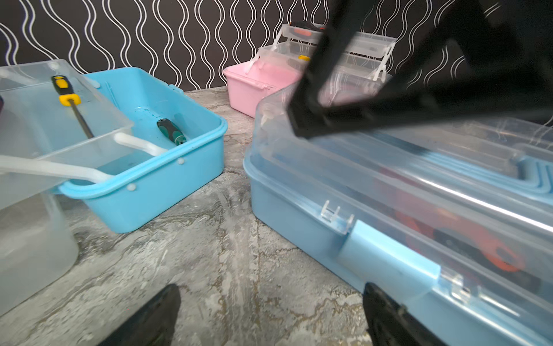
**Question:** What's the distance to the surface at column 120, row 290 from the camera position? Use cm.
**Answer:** 16.1 cm

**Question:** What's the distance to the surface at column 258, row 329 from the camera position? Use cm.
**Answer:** 15.1 cm

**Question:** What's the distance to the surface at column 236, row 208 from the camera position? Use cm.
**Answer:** 22.1 cm

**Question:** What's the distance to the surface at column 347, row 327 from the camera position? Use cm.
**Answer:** 15.4 cm

